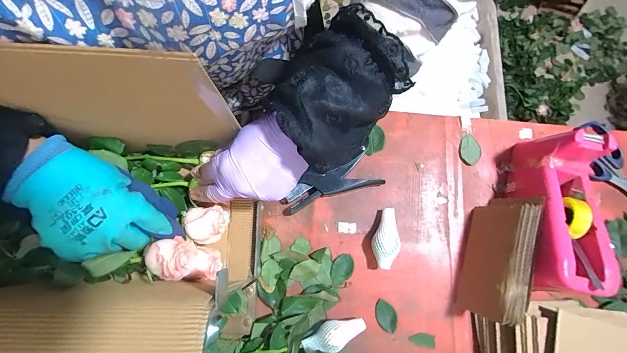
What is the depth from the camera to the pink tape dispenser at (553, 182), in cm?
38.3
